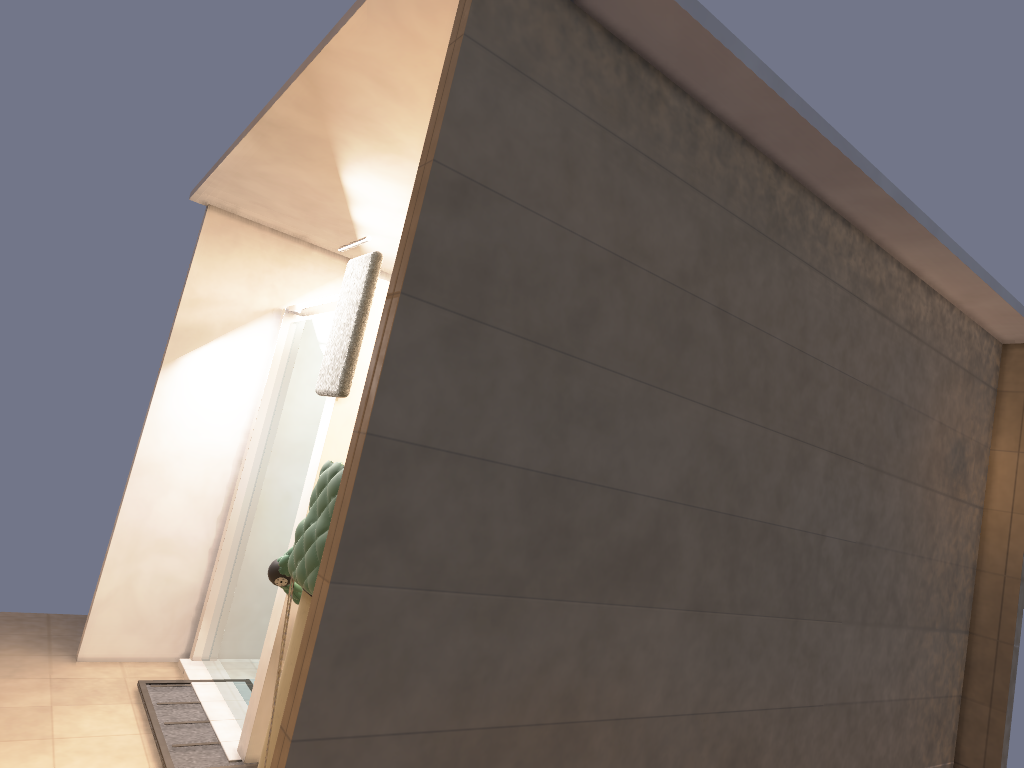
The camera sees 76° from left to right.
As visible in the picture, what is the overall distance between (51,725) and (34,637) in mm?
1152

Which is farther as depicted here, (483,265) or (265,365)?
(265,365)

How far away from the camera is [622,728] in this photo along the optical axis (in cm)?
177.9

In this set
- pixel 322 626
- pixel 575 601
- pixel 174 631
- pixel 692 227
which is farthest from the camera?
pixel 174 631

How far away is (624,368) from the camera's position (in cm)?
175.9

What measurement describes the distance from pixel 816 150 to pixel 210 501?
11.892ft

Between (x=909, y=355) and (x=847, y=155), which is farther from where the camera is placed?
(x=909, y=355)

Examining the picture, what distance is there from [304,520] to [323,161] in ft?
5.245

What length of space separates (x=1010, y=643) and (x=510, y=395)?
2.989m

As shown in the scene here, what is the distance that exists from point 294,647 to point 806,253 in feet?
7.228

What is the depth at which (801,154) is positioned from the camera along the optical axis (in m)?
2.070

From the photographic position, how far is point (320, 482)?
226.4cm

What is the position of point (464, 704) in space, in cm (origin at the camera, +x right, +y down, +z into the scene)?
(-10.7, 72.3, 148.0)

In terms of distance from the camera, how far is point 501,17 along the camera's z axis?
1505 mm

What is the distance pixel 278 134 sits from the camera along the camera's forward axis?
2742mm

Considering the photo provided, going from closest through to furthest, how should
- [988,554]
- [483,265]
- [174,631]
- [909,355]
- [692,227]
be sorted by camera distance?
[483,265] → [692,227] → [909,355] → [988,554] → [174,631]

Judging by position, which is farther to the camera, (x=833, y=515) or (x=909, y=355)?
(x=909, y=355)

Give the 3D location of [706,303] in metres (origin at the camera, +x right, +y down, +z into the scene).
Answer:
(0.580, -0.240, 1.956)

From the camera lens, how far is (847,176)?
7.012ft

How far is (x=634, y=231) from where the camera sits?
1772mm

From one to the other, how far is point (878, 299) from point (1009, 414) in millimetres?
1325

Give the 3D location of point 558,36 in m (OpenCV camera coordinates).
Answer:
(0.114, -0.851, 1.605)

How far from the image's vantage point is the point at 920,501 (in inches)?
111.41
